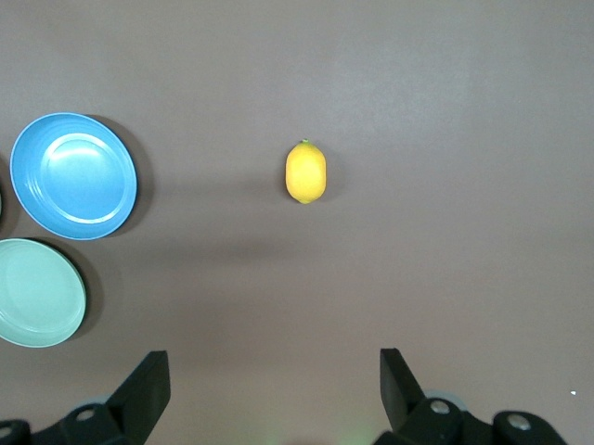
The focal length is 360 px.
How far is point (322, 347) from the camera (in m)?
0.622
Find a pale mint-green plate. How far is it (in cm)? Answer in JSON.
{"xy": [42, 287], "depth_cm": 61.1}
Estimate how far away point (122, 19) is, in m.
0.520
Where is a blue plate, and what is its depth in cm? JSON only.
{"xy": [72, 175], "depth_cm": 56.5}
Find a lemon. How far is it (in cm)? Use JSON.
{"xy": [306, 161], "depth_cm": 49.2}
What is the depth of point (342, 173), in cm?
55.6
